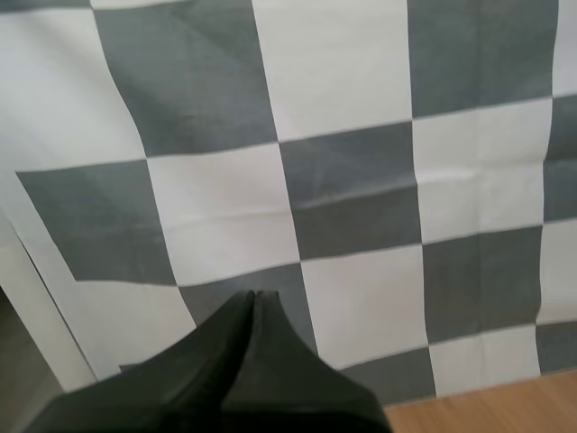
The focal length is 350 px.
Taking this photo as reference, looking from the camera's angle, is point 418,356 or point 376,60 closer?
point 376,60

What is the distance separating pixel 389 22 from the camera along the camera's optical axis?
36.3 cm

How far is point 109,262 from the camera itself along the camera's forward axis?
0.441 metres

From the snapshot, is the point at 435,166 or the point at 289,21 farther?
the point at 435,166

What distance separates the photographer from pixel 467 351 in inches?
19.44

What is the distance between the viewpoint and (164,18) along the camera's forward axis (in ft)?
1.151

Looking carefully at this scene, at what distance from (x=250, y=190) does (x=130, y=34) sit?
0.201m

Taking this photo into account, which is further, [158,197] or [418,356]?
[418,356]

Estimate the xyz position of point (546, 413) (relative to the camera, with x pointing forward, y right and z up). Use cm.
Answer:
(45.5, 32.9, -25.9)

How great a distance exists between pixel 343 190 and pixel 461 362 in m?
0.307

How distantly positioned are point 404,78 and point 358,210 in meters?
0.157

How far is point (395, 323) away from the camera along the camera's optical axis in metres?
0.477

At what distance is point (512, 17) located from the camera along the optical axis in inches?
14.22

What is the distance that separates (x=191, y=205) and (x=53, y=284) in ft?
0.774

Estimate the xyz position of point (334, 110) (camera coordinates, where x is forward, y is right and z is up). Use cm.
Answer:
(39.1, 4.5, 11.7)

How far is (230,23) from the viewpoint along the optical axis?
358 millimetres

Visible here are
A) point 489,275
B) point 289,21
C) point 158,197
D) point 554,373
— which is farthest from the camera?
point 554,373

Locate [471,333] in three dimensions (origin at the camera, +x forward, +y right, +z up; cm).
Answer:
(48.9, 24.8, -16.6)

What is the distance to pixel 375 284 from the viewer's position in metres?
0.460

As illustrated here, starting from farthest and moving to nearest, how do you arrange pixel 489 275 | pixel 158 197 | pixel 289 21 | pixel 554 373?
pixel 554 373 → pixel 489 275 → pixel 158 197 → pixel 289 21

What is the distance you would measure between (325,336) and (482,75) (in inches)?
14.56

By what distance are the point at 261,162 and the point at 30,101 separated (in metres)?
0.250

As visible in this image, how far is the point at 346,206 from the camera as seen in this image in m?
0.427
